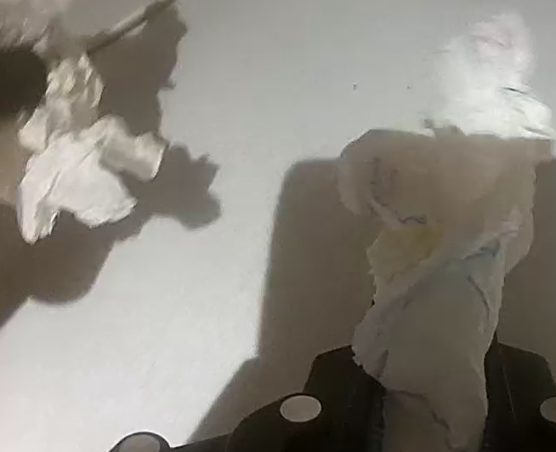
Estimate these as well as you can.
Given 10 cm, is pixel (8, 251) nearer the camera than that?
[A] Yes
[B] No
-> B
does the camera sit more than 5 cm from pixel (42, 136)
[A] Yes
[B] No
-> A
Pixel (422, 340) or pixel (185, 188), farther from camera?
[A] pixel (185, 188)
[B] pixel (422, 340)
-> A
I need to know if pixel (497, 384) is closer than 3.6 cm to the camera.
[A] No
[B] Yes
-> A
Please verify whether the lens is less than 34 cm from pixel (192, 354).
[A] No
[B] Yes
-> B
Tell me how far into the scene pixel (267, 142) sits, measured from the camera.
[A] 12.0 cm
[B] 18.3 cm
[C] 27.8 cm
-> B
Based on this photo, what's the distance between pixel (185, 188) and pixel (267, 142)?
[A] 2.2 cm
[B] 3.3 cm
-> B
